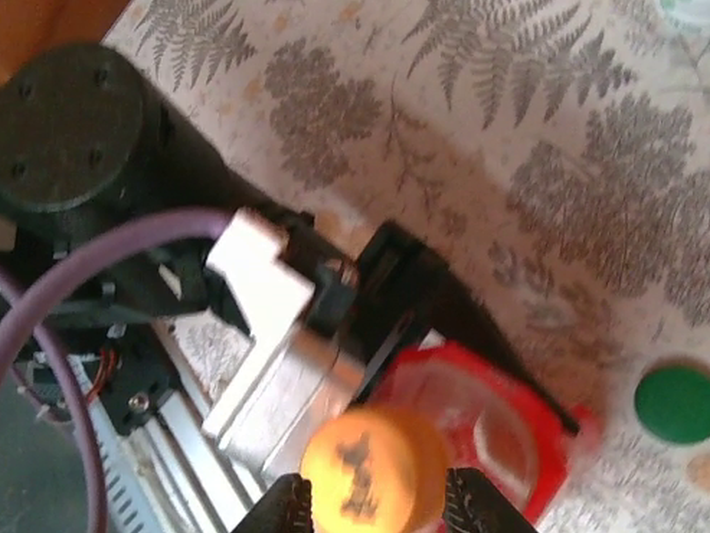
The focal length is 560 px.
<question>Suppose a radar at the camera lens pinged once. Would the echo off the orange cap located at 375,463 arrive after the echo off the green cap located at 679,402?</question>
<answer>no</answer>
<question>If the green cap located at 679,402 were pushed sideways toward the image's middle, would it go right or left?</question>
<answer>left</answer>
<question>If the green cap located at 679,402 were pushed to the right in the image, would it end up nearer the photo's centre?</question>
<answer>no</answer>
